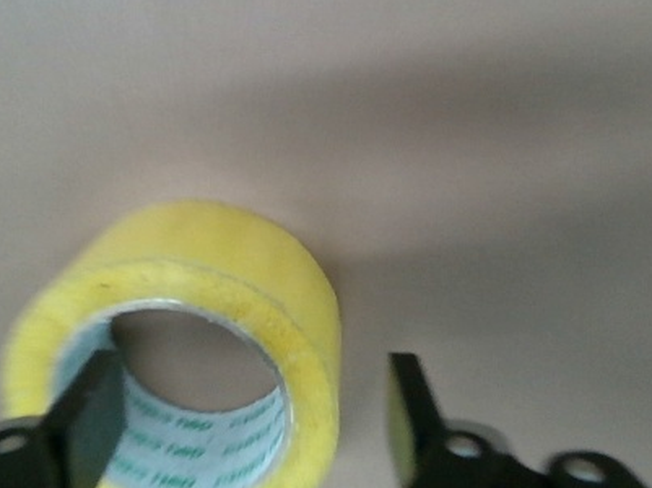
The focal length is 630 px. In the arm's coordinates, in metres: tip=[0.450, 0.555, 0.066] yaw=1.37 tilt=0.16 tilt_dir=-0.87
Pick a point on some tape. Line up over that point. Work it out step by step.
Tape: pixel (251, 272)
Where the gripper would land: (268, 349)
Gap right in the image ≈ -0.006 m
Gap up in the image ≈ 0.019 m
Image right, in the arm's axes = (cos(yaw), sin(yaw)) = (cos(1.37), sin(1.37)) = (0.199, 0.980)
Image up, in the arm's axes = (-sin(yaw), cos(yaw)) = (-0.980, 0.199)
Move = gap right × image right + gap up × image up = -0.006 × (0.199, 0.980) + 0.019 × (-0.980, 0.199) = (-0.020, -0.002) m
Goal = tip + move = (0.450, 0.555) + (-0.020, -0.002) = (0.430, 0.553) m
Distance to move = √((-0.020)² + (-0.002)²) = 0.02010 m
Lined up to begin with (within 0.02 m)? 0.02010 ≥ 0.02, so no
